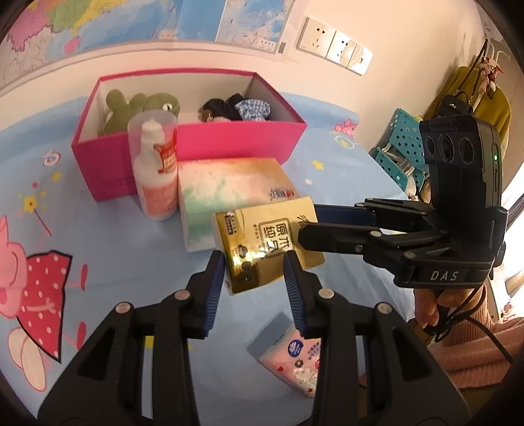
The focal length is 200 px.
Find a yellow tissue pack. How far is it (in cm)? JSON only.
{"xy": [262, 249], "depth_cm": 12.1}
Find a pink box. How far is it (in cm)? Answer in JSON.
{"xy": [196, 138], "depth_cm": 19.4}
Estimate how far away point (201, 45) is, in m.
0.271
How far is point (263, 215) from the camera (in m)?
0.127
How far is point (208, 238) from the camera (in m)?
0.181
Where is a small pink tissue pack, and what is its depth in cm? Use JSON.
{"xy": [291, 354], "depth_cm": 13.5}
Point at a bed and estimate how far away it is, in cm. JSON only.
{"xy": [98, 229], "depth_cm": 17.7}
